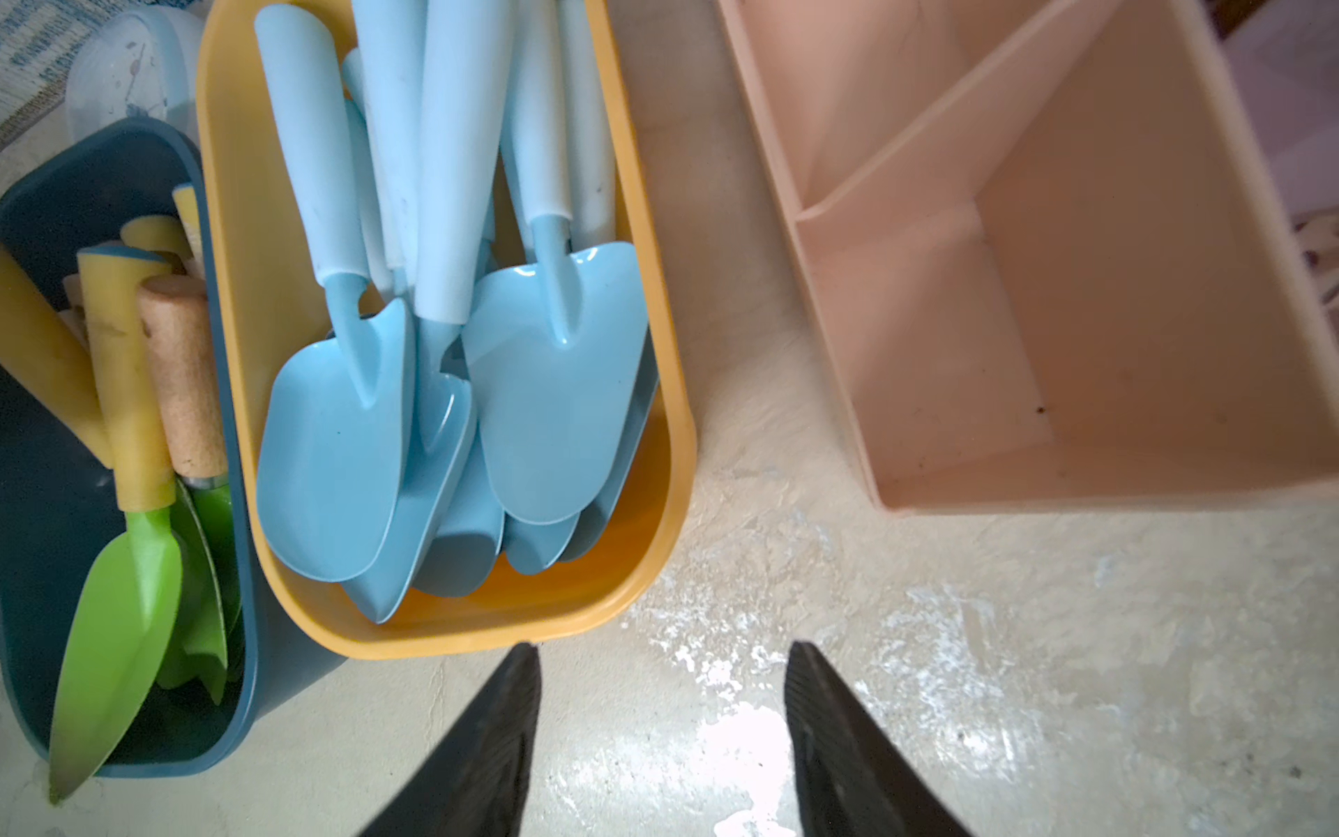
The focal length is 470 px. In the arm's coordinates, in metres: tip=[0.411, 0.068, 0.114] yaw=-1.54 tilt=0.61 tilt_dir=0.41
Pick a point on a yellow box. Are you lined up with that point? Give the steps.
Yellow box: pixel (464, 638)
Spot straight below the gripper: (726, 575)
Error right in the picture ≈ -0.072 m
Error up in the picture ≈ -0.009 m
Picture right, in the arm's axes = (cos(yaw), sin(yaw)) = (cos(-1.54), sin(-1.54)) = (0.031, -1.000)
Picture up, in the arm's axes = (-sin(yaw), cos(yaw)) = (1.000, 0.031)
Move = error right × picture right + error up × picture up = -0.072 × (0.031, -1.000) + (-0.009) × (1.000, 0.031) = (-0.011, 0.072) m
New position = tip + move = (0.411, 0.068) + (-0.011, 0.072) = (0.400, 0.140) m
Length of the move = √((-0.011)² + 0.072²) = 0.073 m
Lined up (within 0.02 m)? 0.073 ≥ 0.02, so no
